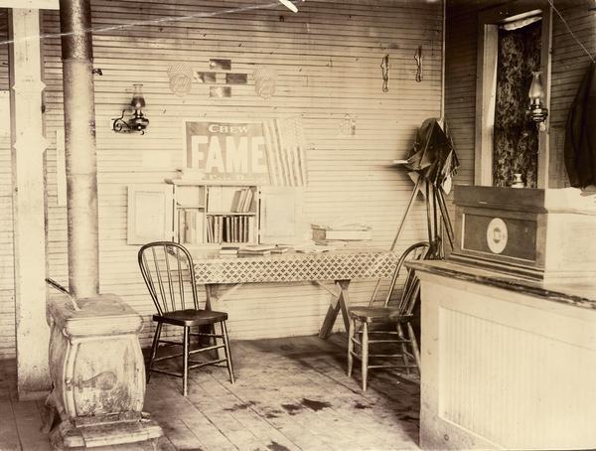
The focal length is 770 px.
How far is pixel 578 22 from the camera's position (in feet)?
20.4

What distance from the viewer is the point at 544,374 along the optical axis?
128 inches

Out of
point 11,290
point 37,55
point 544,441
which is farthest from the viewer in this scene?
point 11,290

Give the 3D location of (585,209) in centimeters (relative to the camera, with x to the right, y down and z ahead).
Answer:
(128, -7, 340)

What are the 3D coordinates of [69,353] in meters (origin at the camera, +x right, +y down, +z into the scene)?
(-1.16, 0.65, 3.89)

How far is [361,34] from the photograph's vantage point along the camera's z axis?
7.59 metres

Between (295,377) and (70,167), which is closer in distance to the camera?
(70,167)

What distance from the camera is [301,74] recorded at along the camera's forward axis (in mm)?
7418

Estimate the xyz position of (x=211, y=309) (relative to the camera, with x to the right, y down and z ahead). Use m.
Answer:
(-0.73, 0.71, 6.45)

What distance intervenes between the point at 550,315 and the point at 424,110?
16.1ft

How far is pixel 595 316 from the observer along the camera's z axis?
3021mm

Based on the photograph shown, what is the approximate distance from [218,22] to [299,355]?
314cm

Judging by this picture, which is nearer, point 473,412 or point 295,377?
point 473,412

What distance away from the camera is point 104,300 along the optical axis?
435 centimetres

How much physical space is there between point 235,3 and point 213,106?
999 mm

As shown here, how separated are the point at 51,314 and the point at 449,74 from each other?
4991mm

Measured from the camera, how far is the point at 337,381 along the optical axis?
577 cm

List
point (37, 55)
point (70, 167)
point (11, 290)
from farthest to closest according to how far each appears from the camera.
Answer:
point (11, 290) > point (37, 55) > point (70, 167)

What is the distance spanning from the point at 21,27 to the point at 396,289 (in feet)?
14.5

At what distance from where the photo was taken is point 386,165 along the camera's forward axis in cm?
778

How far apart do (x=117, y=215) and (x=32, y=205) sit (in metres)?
1.67

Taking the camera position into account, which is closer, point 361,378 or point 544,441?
point 544,441

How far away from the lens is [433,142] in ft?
24.3
